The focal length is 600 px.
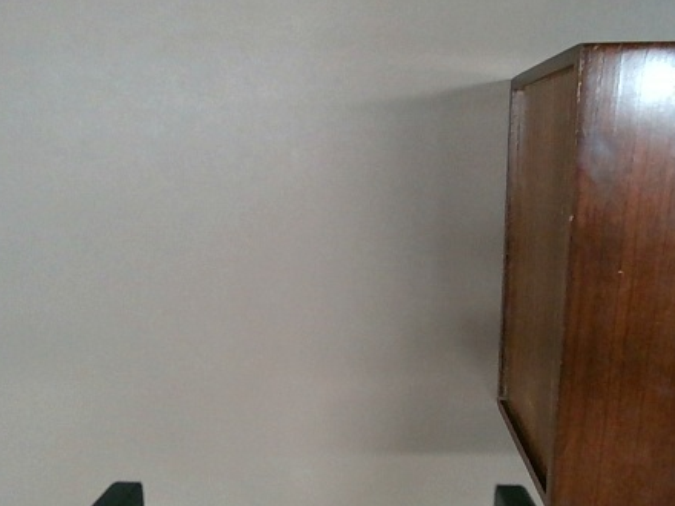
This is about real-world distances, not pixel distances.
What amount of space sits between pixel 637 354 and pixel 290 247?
0.354 m

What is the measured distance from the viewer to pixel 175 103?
620 millimetres

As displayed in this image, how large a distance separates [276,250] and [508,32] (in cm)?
31.8

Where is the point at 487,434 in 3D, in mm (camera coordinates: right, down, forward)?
(169, 206, 656)

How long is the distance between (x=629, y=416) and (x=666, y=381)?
0.037m

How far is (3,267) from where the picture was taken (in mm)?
661

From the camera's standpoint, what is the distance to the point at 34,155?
639 millimetres

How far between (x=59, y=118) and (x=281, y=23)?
0.821 ft

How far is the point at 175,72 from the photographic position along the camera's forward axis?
615 mm

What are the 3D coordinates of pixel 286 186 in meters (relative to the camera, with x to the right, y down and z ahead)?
(-0.053, -0.068, 0.626)

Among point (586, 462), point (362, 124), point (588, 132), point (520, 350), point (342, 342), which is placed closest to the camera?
point (588, 132)

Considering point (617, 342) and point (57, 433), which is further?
point (57, 433)

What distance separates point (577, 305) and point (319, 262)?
0.962 ft

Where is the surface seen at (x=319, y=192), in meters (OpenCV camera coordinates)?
(-0.018, -0.062, 0.624)

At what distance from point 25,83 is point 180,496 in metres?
0.486

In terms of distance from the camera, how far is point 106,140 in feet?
2.069

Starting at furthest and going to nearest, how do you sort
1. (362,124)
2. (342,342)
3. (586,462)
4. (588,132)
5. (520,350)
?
(342,342), (362,124), (520,350), (586,462), (588,132)

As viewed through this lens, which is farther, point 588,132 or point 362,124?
point 362,124

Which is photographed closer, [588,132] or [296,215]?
[588,132]

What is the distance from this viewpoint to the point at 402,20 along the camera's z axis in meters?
0.592

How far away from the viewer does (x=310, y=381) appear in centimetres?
65.9

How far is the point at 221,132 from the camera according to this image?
62.1 centimetres

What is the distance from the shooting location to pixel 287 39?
60.2cm
